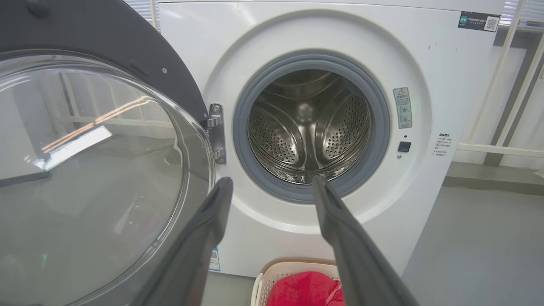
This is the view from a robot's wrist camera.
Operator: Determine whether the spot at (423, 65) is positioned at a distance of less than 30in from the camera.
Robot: Yes
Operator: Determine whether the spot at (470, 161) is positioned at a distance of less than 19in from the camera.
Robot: No
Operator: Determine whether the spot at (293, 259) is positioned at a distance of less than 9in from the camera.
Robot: No
